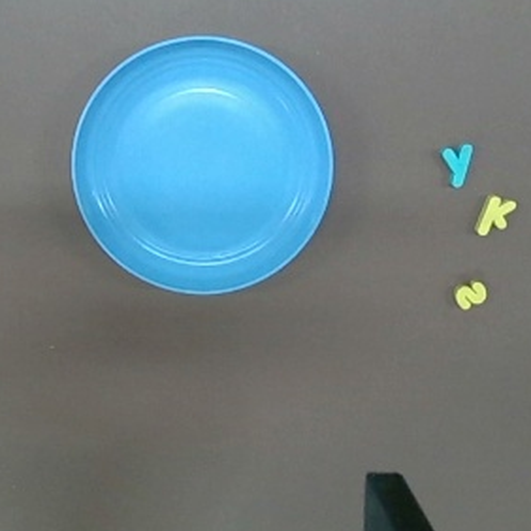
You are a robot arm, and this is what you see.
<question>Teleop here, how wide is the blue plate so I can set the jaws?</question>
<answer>8 inches wide.</answer>
